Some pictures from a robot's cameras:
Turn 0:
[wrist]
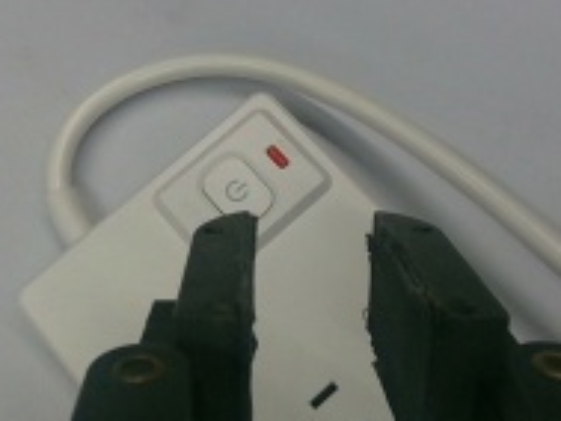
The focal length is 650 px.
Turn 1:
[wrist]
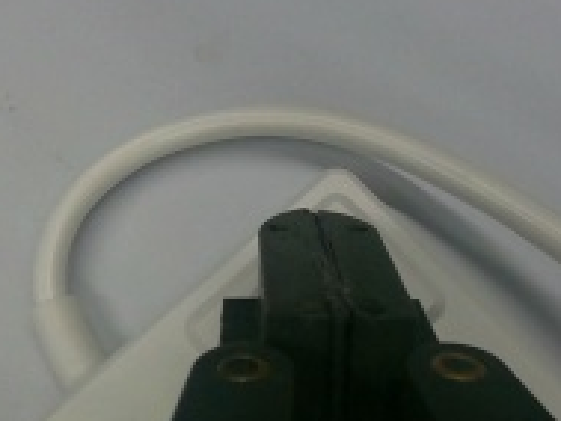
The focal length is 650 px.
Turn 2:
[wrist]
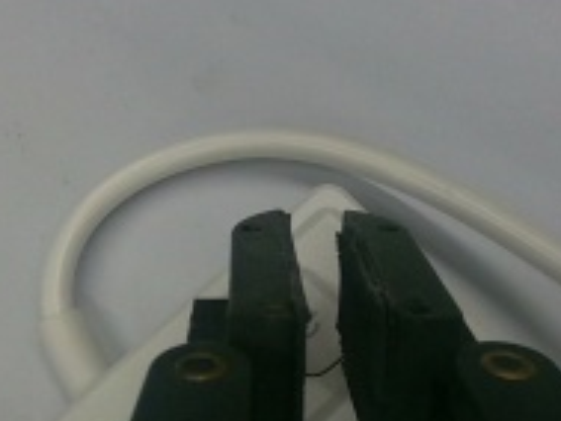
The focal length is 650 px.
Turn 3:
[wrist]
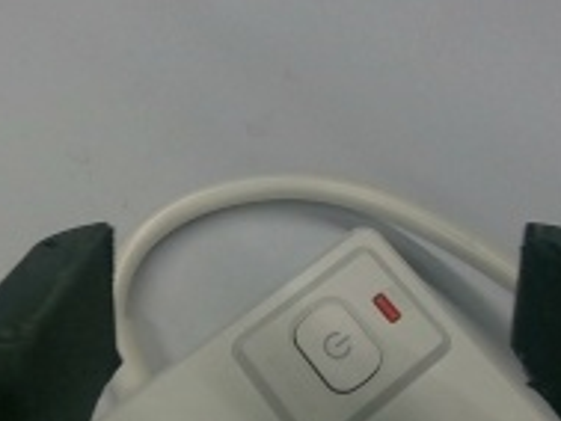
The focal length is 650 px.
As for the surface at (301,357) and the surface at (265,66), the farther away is the surface at (265,66).
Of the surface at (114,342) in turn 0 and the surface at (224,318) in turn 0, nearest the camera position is the surface at (224,318) in turn 0.
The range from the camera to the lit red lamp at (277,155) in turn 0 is 167 millimeters.
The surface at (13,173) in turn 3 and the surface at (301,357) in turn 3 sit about 102 millimeters from each other.
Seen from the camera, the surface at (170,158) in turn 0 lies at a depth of 195 millimeters.
